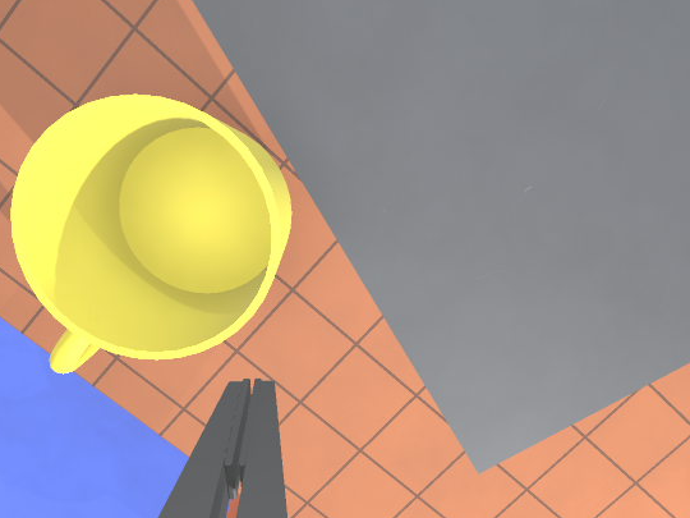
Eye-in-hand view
Q1. I'd like the distance from the camera to the spot at x=208, y=335. In cm, please.
A1. about 16.1 centimetres

Q2. What's the camera's distance to the mug at x=147, y=228 in cm?
A2. about 22.2 centimetres

Q3. What depth would a depth sensor at the camera report for the spot at x=626, y=266 in cm?
A3. about 24.9 centimetres

Q4. How far from the camera would you say the spot at x=294, y=426 is in cm?
A4. about 25.5 centimetres

Q5. Depth reading at the spot at x=17, y=265 in cm?
A5. about 22.5 centimetres

Q6. Depth reading at the spot at x=215, y=68 in cm?
A6. about 21.4 centimetres

Q7. Is the distance from the camera to the spot at x=115, y=278 smaller than the distance from the camera to the spot at x=601, y=484?
A7. yes

Q8. Now find how far the spot at x=294, y=426 is from the mug at x=147, y=228. In cm, please.
A8. about 13.8 centimetres

